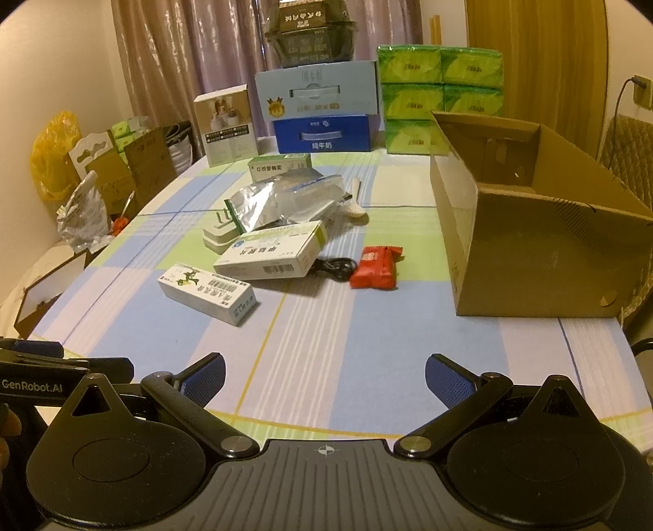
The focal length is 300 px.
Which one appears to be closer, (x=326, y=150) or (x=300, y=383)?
(x=300, y=383)

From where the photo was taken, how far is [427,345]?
259 millimetres

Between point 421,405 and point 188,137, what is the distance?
1.776 meters

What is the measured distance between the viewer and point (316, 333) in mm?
286

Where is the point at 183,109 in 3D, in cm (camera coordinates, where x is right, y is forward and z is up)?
(-81.8, 143.1, 101.1)

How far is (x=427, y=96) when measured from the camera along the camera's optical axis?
51.7 cm

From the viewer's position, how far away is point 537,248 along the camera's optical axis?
0.211 m

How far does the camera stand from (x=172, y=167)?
1366 mm

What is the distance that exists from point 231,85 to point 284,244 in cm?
150.5

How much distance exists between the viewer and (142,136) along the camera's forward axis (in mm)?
1087

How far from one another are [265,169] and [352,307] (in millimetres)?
346

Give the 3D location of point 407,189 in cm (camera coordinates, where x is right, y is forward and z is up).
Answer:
(14.0, 48.9, 16.0)

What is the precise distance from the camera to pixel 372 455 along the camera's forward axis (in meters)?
0.055

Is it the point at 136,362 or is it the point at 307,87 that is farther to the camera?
the point at 307,87

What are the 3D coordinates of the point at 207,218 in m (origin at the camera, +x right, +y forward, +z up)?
(-0.202, 0.495, 0.114)

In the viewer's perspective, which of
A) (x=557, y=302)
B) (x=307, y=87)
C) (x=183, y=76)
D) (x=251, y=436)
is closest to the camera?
(x=251, y=436)

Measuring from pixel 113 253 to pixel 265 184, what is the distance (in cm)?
30.9

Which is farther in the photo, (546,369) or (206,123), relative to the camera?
(206,123)

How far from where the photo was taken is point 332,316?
30.0 centimetres

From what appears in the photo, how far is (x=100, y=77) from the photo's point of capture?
3.946 feet

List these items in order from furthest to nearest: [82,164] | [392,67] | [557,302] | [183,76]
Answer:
[183,76]
[82,164]
[392,67]
[557,302]

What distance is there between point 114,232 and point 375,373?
47.93 inches

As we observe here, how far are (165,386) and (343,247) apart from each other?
0.326 m
